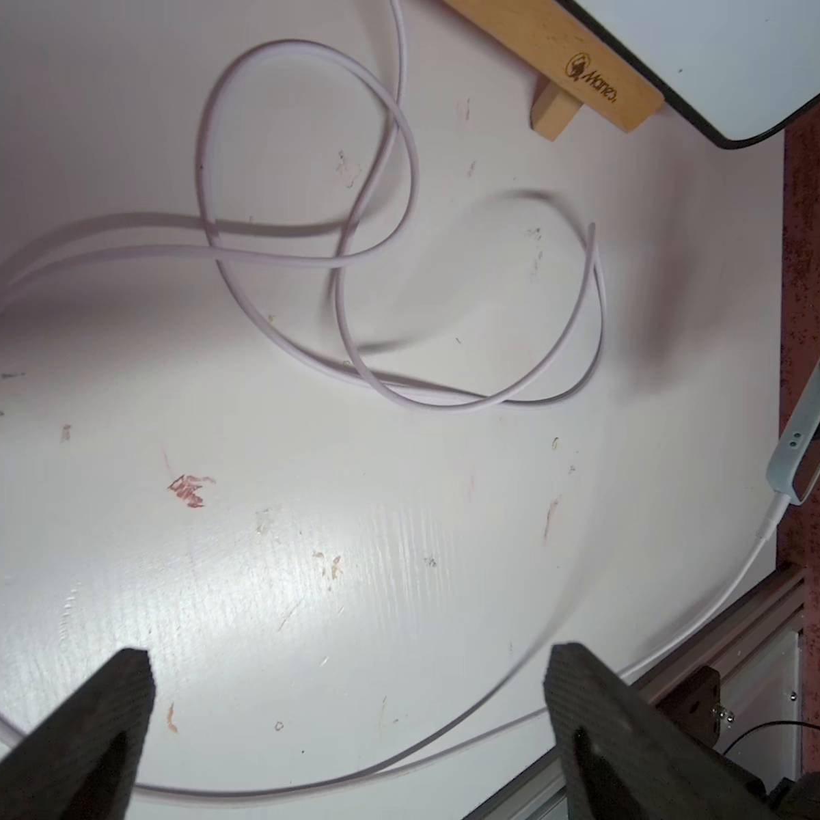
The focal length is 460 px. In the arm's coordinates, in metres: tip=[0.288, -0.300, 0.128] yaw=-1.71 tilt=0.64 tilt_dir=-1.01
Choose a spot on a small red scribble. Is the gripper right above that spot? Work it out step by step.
Small red scribble: at (188, 492)
Going straight down, the gripper lands at: (216, 515)
Offset right in the picture ≈ -0.011 m
Offset up in the picture ≈ 0.012 m
Picture right, in the arm's axes = (cos(yaw), sin(yaw)) = (cos(-1.71), sin(-1.71)) = (-0.139, -0.990)
Picture up, in the arm's axes = (-sin(yaw), cos(yaw)) = (0.990, -0.139)
Move = offset right · picture right + offset up · picture up = -0.011 · (-0.139, -0.990) + 0.012 · (0.990, -0.139) = (0.013, 0.009) m
New position = tip + move = (0.288, -0.300) + (0.013, 0.009) = (0.301, -0.291) m
Length of the move = √(0.013² + 0.009²) = 0.016 m
Lined up (within 0.02 m)? 0.016 < 0.02, so yes
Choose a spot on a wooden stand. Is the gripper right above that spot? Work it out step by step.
Wooden stand: at (592, 77)
Going straight down, the gripper lands at: (216, 515)
Offset right in the picture ≈ 0.164 m
Offset up in the picture ≈ 0.185 m
Picture right, in the arm's axes = (cos(yaw), sin(yaw)) = (cos(-1.71), sin(-1.71)) = (-0.139, -0.990)
Picture up, in the arm's axes = (-sin(yaw), cos(yaw)) = (0.990, -0.139)
Move = offset right · picture right + offset up · picture up = 0.164 · (-0.139, -0.990) + 0.185 · (0.990, -0.139) = (0.160, -0.188) m
New position = tip + move = (0.288, -0.300) + (0.160, -0.188) = (0.448, -0.488) m
Length of the move = √(0.160² + (-0.188)²) = 0.247 m
Lined up (within 0.02 m)? 0.247 ≥ 0.02, so no
